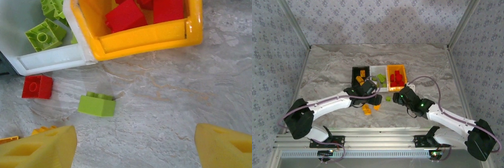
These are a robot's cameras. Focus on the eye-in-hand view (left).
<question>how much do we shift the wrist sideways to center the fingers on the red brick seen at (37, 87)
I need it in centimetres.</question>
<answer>Left 13.5 cm</answer>
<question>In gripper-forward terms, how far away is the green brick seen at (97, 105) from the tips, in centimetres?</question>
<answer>7.6 cm</answer>
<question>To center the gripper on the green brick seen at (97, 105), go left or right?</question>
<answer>Left</answer>
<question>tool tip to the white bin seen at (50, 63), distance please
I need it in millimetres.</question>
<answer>165 mm</answer>
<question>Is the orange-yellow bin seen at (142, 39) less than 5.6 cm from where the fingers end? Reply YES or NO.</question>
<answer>NO</answer>
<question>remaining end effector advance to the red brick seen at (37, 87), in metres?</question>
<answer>0.125 m</answer>
